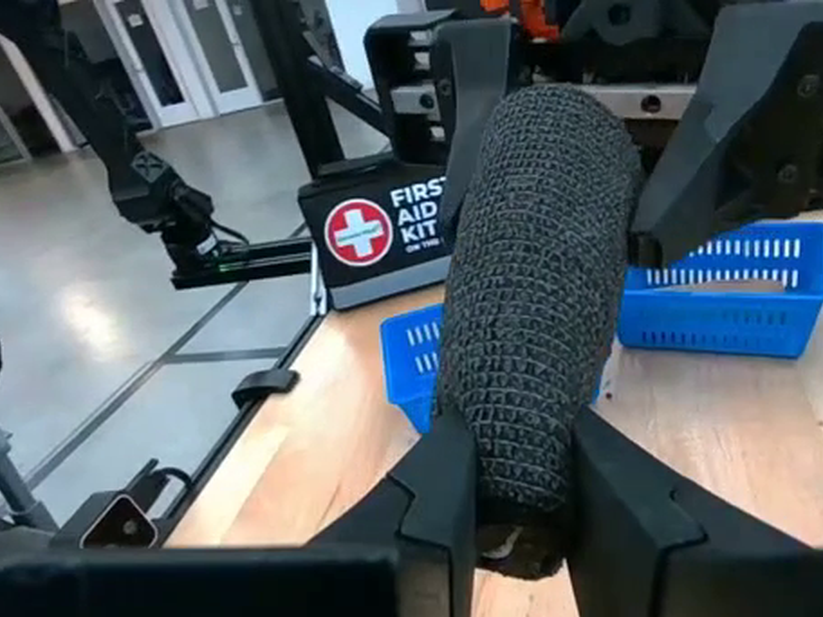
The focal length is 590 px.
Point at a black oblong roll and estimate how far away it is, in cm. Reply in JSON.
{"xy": [549, 204], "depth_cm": 11.1}
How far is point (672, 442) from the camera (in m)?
0.363
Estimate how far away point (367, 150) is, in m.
0.631
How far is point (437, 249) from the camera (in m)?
0.588
